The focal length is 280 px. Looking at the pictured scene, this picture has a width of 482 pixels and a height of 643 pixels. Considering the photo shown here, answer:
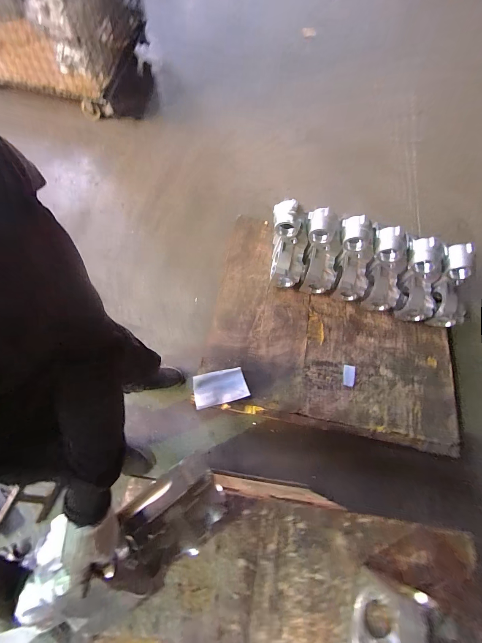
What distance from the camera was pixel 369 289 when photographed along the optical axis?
1.573 metres

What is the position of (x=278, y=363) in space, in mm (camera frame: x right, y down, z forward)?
(188, 212, 1400)

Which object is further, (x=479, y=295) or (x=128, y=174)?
(x=128, y=174)

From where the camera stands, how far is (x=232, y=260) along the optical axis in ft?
5.194

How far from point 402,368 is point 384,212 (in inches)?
62.18

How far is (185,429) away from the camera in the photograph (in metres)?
1.346

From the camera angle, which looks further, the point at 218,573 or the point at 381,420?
the point at 381,420

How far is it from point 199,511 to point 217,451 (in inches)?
34.78

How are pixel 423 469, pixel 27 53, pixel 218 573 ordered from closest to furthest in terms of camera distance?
pixel 218 573 < pixel 423 469 < pixel 27 53

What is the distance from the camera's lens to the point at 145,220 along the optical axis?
176.2 centimetres

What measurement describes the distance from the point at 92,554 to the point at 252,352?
1.080 metres

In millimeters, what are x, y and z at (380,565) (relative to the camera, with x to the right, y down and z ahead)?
(381, 668, 769)

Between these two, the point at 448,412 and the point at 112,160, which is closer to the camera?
the point at 448,412

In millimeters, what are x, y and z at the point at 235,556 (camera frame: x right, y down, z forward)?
(-14, 630, 754)

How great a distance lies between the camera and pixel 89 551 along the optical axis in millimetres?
368

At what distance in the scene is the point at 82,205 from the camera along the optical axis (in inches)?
68.00

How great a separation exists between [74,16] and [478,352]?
9.376 ft

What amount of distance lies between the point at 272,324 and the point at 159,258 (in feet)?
2.586

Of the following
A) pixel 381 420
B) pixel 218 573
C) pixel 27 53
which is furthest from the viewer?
pixel 27 53

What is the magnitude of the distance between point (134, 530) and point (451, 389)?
1.560 metres

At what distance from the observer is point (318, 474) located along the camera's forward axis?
140.6 cm

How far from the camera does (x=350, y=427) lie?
52.24 inches

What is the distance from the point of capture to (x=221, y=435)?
4.607 ft
